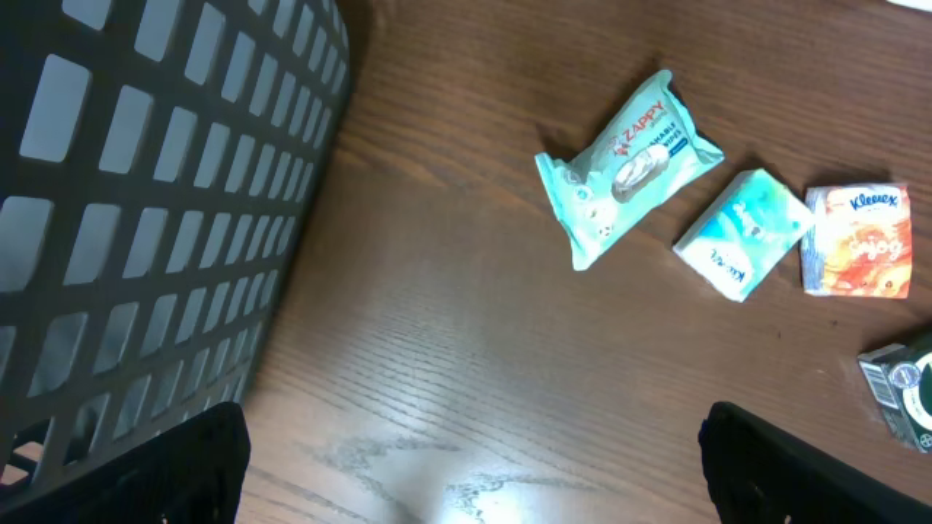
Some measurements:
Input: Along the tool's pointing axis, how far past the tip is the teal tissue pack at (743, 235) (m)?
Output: 0.207
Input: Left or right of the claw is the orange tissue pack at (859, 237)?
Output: right
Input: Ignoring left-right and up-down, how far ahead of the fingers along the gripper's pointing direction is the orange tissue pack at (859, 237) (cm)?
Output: 20.2
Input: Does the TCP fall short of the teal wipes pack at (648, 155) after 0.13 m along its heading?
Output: Yes
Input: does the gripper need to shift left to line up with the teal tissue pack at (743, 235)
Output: No
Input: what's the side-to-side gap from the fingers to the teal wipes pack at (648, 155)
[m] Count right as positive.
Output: +0.113
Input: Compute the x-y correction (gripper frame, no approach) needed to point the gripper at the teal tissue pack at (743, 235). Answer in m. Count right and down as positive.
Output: [+0.175, +0.044]
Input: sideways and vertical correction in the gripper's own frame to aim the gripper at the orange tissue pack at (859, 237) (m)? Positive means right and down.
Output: [+0.247, +0.044]
